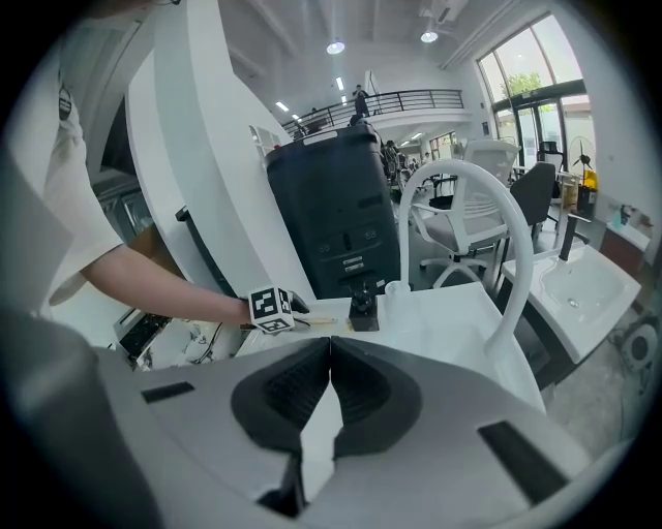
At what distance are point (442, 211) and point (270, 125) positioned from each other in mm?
2897

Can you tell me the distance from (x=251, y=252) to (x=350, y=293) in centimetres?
58.9

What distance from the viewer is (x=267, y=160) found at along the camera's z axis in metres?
0.533

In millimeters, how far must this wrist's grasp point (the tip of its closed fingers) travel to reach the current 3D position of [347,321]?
338

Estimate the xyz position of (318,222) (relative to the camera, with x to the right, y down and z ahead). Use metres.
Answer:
(-0.057, -0.181, 0.691)

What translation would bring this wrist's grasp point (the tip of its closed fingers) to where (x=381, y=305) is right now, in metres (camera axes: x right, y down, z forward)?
(0.140, 0.060, 0.287)

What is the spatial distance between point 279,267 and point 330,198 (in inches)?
14.07

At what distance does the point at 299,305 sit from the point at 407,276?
27.4 centimetres

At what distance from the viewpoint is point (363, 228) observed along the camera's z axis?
2.362 feet

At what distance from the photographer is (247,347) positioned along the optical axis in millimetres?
405

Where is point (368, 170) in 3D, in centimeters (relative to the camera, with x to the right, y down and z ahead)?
(16.5, -39.9, 61.1)

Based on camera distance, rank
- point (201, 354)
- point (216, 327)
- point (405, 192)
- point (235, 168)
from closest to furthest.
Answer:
point (405, 192)
point (235, 168)
point (201, 354)
point (216, 327)

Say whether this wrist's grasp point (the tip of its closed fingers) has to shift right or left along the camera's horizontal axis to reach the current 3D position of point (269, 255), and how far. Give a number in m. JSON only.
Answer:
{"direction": "left", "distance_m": 0.204}

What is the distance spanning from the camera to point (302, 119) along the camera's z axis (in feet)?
13.186

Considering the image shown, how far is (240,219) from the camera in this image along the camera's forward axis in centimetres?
40.4

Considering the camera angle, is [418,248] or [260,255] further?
[418,248]

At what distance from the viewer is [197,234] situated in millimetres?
834

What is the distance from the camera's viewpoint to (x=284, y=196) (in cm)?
62.8

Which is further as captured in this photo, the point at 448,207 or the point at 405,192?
the point at 448,207

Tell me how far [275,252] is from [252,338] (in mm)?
305

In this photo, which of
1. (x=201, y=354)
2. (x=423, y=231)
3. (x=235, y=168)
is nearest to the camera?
(x=235, y=168)

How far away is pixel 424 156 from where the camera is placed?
435.1cm

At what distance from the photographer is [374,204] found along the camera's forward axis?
678 mm

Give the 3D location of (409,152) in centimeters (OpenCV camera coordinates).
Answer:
(276.3, -389.7, 448.4)

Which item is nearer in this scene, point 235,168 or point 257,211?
point 235,168

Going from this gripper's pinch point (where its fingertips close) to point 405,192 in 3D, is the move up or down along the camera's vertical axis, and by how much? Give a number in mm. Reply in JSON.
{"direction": "up", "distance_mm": 155}

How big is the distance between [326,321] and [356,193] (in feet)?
1.752
